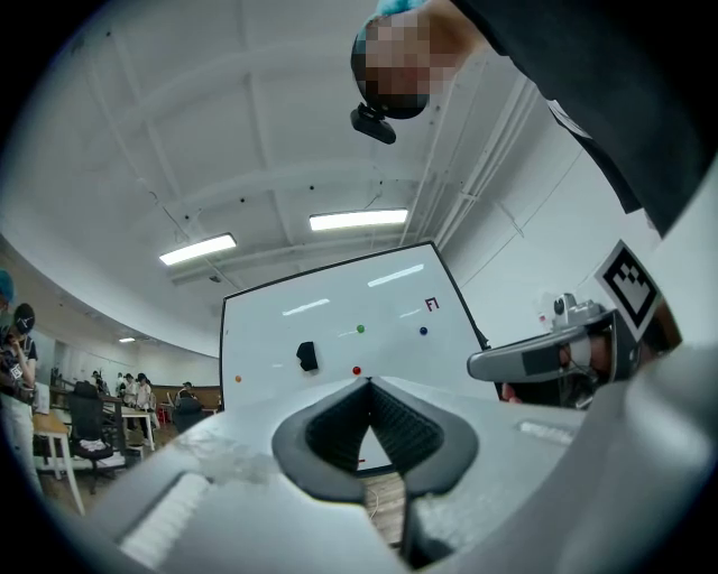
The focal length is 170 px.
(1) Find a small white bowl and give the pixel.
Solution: I can't see the small white bowl here.
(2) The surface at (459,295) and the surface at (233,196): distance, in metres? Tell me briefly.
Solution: Best guess: 3.00 metres.
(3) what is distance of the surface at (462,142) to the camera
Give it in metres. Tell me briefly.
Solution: Somewhere near 1.70 metres.
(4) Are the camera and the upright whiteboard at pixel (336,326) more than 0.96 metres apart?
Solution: no
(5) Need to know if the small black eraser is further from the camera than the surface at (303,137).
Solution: no
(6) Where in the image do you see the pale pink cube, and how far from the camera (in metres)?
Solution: I can't tell, because I don't see any pale pink cube.
